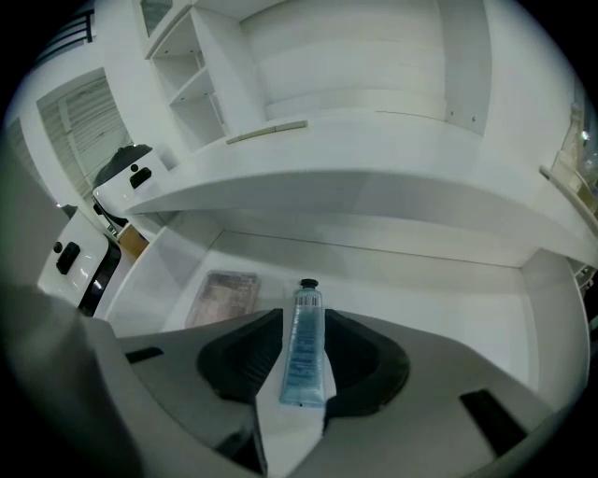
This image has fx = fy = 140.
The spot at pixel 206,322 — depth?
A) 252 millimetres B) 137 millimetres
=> B)
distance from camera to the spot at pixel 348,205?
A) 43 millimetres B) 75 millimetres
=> A)
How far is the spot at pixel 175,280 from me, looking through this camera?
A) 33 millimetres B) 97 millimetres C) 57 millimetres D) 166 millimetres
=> D)
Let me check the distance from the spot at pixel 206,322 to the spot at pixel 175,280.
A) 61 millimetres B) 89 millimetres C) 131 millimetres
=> B)
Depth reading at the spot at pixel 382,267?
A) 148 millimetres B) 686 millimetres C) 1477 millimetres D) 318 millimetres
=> A)
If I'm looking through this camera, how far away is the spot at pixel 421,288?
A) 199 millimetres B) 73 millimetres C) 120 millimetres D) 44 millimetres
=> C)
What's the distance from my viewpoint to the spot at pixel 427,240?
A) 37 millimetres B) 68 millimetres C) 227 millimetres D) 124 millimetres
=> D)
